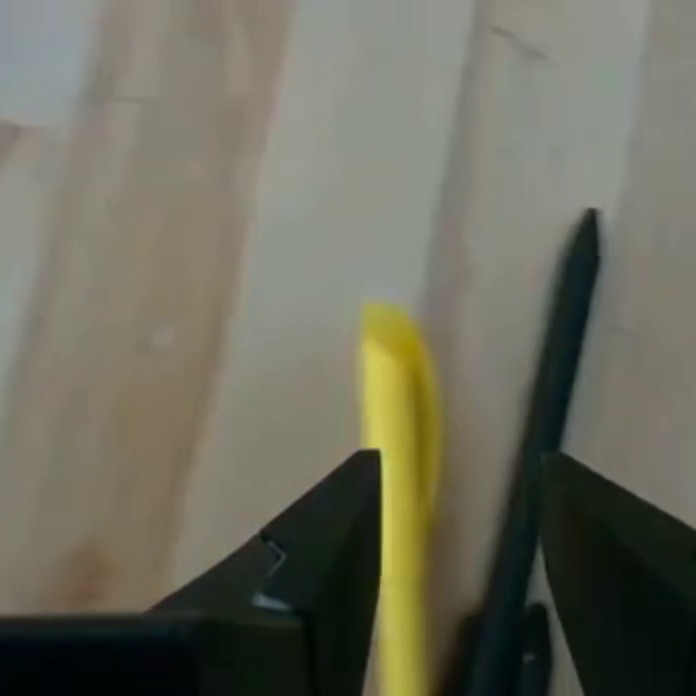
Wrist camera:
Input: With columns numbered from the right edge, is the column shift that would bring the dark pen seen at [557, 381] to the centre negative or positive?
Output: positive
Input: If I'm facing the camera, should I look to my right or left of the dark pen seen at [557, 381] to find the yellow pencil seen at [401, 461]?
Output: right
